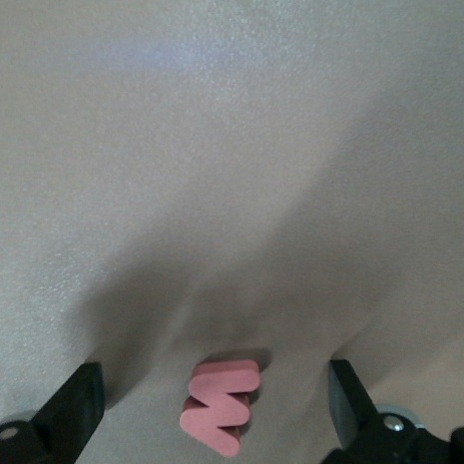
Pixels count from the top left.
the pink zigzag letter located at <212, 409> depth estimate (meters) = 0.141
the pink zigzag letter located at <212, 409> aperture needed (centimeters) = 2.2
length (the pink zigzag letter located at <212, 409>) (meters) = 0.033
